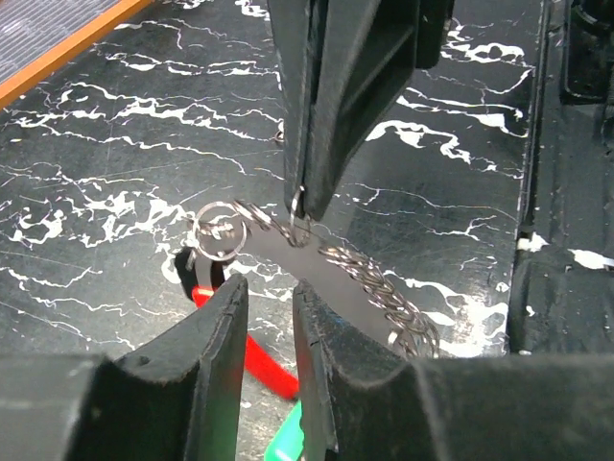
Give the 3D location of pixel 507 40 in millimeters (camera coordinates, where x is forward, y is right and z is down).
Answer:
(363, 169, -160)

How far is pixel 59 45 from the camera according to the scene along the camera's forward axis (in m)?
0.377

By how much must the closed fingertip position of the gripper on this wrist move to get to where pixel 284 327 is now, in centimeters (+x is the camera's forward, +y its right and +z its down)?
(10.2, 0.0, 3.9)

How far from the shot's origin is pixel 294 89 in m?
0.139

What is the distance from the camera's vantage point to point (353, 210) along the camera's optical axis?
0.947 ft

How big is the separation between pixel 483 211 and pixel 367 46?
6.77 inches

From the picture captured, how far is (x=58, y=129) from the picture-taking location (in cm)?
35.4

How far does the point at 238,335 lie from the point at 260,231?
4.6cm

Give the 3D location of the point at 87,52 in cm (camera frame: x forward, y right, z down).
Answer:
(40.8, -22.5, -18.3)

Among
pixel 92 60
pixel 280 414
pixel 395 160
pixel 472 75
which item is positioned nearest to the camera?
pixel 280 414

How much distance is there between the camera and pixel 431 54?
0.567ft

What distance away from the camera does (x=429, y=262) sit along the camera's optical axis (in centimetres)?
26.6

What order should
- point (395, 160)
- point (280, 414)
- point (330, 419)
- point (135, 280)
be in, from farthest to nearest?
point (395, 160) → point (135, 280) → point (280, 414) → point (330, 419)

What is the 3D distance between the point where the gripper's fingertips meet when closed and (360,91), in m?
0.075

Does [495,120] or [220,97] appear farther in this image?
[220,97]

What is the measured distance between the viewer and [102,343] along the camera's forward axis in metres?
0.253

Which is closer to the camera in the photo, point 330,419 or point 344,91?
point 330,419

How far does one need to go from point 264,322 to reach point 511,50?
0.303 metres

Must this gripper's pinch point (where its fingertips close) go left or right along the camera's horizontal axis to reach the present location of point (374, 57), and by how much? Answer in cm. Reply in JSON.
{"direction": "right", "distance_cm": 3.8}

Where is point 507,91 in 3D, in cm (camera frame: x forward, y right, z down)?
(33.4, 15.6, -10.8)

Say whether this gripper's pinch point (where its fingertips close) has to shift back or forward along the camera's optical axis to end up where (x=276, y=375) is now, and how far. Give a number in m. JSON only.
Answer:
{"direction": "forward", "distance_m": 0.071}

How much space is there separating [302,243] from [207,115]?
0.232 m

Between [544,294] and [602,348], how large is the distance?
0.038m

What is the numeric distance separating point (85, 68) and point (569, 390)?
0.467 metres

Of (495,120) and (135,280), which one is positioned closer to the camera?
(135,280)

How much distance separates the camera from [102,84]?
14.96 inches

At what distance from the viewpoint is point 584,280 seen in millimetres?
256
